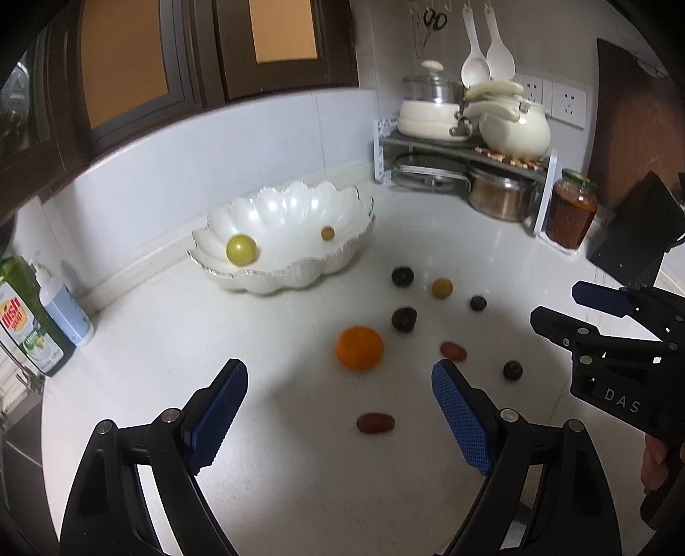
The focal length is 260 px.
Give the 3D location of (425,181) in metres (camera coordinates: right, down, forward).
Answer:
(0.220, -0.276, 0.607)

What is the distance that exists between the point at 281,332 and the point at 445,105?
52.0 cm

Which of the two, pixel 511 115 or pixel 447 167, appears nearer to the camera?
pixel 511 115

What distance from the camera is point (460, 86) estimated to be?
0.38 metres

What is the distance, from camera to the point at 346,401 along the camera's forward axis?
22.9 centimetres

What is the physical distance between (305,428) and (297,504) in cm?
7.2

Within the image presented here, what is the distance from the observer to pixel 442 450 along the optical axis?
18.1 cm

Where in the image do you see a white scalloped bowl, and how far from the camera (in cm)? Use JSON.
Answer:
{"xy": [273, 280], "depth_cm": 29.3}

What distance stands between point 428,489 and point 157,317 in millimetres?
409

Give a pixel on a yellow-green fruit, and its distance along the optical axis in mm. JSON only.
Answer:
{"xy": [241, 250], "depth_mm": 366}

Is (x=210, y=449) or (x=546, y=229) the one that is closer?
(x=210, y=449)

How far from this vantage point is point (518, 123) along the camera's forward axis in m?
0.32

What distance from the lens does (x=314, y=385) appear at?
0.24 m

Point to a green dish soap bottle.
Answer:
(25, 317)

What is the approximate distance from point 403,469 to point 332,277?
0.26 m

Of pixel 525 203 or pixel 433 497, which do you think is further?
pixel 525 203

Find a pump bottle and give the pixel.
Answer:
[64,299]

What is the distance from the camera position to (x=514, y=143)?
352 mm

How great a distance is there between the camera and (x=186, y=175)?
0.39m

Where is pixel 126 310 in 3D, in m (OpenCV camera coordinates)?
(-0.377, 0.037, 0.352)

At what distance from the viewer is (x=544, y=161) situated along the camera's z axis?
0.38 meters
